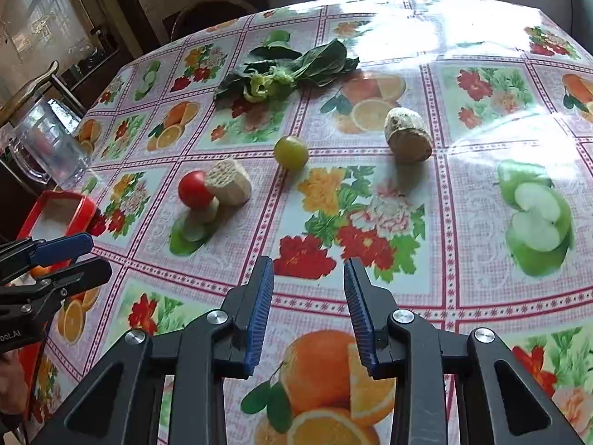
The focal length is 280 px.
the green fruit seen at (289, 151) range from camera ... 21 centimeters
the tomato seen at (193, 192) range from camera ... 21 centimeters
the fruit-print oilcloth range from camera ... 13 centimeters
object width the green fruit seen at (289, 151) ... 3 centimeters
